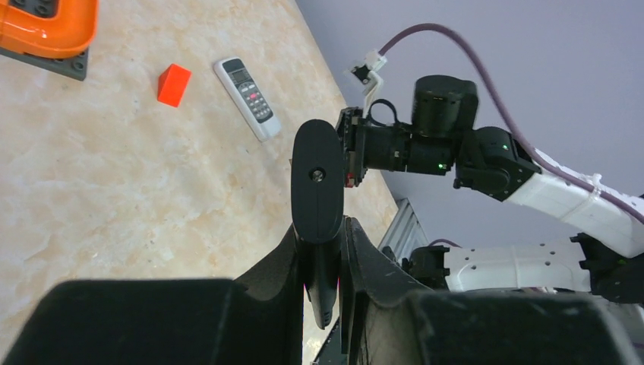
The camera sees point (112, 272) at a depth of 30.4 cm.
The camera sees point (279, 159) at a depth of 53.9 cm.
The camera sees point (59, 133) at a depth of 30.3 cm.
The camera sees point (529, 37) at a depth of 63.3 cm.
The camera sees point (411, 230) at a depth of 86.2 cm.
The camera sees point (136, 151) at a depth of 35.5 cm.
